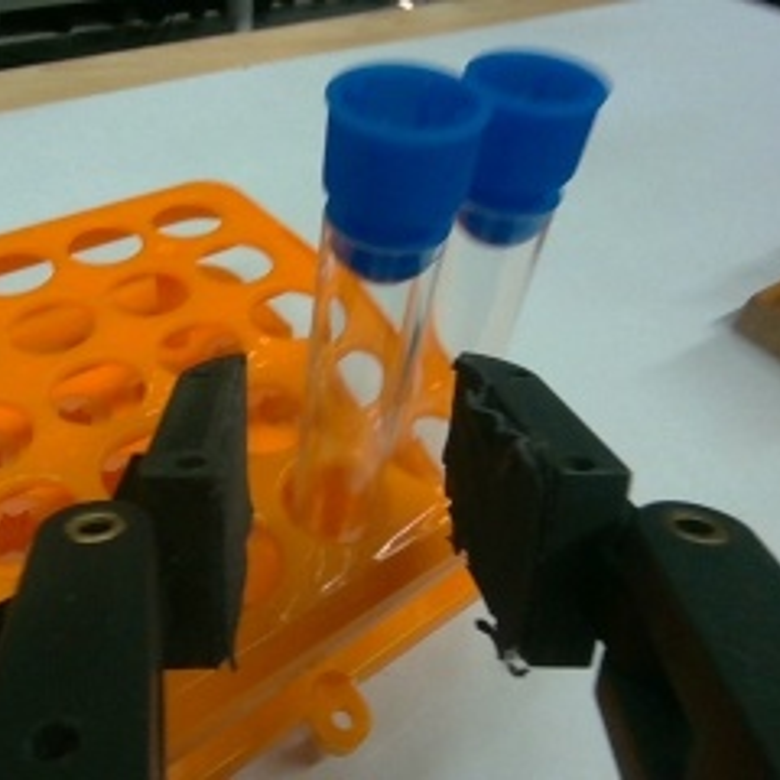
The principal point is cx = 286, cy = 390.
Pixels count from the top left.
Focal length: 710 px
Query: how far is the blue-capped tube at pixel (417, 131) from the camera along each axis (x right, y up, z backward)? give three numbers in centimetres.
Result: (1.2, 2.4, -6.6)
